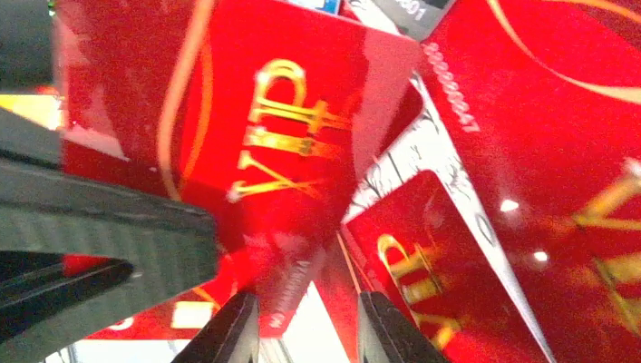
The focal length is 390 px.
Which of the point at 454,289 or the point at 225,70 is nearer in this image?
the point at 225,70

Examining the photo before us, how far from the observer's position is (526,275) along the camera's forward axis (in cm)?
7.2

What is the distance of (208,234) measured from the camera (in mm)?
72

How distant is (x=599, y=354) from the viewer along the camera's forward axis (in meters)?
0.065

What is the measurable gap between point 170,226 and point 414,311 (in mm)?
58

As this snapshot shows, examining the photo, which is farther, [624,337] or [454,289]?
[454,289]

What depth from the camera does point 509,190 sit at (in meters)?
0.071

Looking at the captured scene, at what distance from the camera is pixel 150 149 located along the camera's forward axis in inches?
2.60

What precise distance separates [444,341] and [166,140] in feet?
0.234

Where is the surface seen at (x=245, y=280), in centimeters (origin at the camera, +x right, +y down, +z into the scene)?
(-1.7, 2.3, 9.0)

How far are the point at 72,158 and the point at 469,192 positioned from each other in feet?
0.237

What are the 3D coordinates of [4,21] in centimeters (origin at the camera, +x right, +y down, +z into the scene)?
(-18.6, -9.4, 21.8)

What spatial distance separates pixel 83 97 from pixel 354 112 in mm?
45

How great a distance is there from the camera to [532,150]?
0.222 feet

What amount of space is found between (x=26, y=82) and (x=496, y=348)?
0.932 ft

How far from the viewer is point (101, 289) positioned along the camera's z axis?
0.072 m

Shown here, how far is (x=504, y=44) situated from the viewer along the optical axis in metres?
0.068

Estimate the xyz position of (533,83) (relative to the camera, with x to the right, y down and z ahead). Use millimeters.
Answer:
(36, -16, 66)

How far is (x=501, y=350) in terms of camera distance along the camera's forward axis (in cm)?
7.7

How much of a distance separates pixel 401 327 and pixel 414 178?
0.101ft
